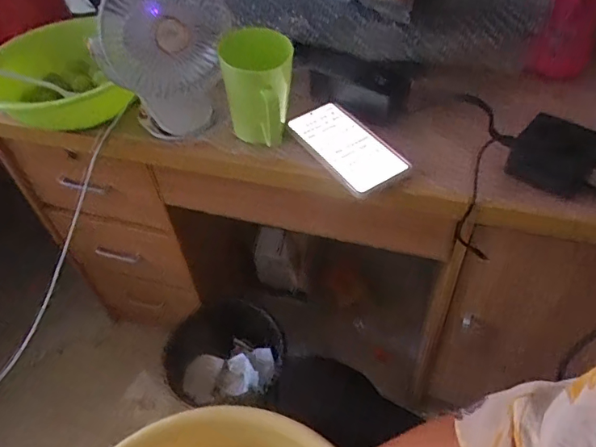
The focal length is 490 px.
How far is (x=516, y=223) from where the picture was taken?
529mm

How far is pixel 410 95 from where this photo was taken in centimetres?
68.5

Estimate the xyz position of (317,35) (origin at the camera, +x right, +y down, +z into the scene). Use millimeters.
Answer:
(26, -251, 648)

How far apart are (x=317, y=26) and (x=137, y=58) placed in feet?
0.78

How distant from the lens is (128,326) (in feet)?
4.13

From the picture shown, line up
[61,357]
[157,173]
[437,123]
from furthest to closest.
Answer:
[61,357] > [157,173] > [437,123]

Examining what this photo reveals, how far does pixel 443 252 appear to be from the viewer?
0.69 m

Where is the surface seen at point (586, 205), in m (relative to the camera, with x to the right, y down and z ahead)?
(0.305, -0.019, 0.513)

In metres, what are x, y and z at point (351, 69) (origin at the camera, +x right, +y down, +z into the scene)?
(0.075, -0.214, 0.675)

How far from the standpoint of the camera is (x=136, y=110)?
0.62m

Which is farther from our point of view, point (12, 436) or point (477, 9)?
point (12, 436)

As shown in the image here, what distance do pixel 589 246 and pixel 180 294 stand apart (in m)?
0.78

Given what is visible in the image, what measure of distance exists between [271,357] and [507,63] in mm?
742

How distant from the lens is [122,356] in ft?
4.09

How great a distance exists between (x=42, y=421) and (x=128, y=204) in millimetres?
608

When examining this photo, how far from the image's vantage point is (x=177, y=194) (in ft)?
2.52

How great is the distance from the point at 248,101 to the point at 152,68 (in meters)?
0.12

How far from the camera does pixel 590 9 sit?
0.62m

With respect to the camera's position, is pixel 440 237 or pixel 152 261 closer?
pixel 440 237

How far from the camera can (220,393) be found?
101.8cm

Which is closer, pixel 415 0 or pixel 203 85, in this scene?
pixel 415 0

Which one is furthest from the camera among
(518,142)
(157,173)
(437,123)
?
(157,173)

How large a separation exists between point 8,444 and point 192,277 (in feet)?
1.85
